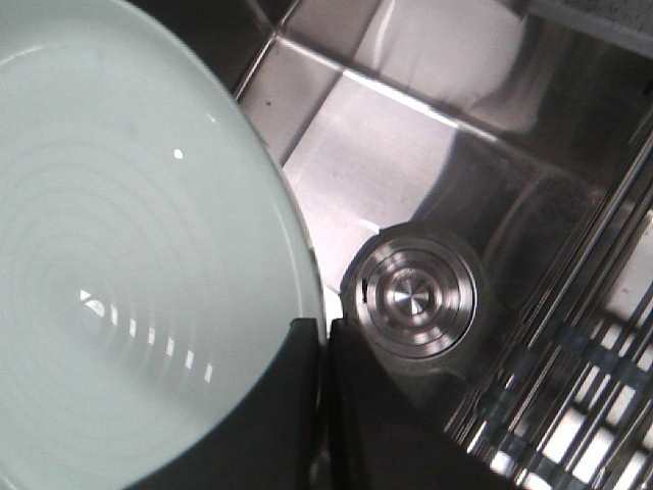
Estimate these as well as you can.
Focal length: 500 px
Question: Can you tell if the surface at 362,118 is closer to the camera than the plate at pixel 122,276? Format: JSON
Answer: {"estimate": false}

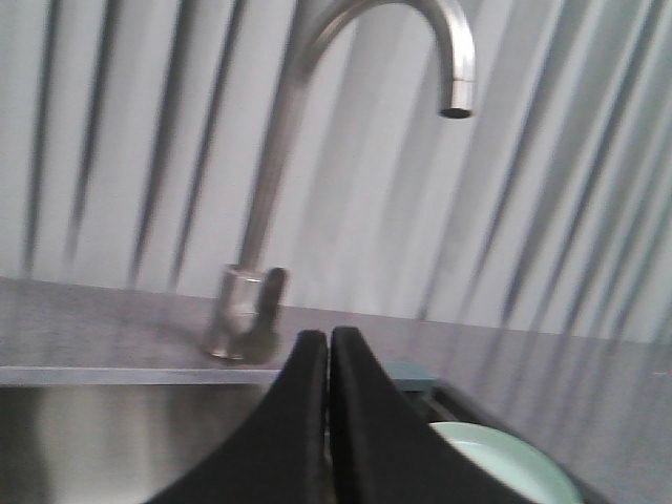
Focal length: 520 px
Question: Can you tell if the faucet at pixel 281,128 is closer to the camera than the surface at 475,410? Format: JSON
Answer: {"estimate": true}

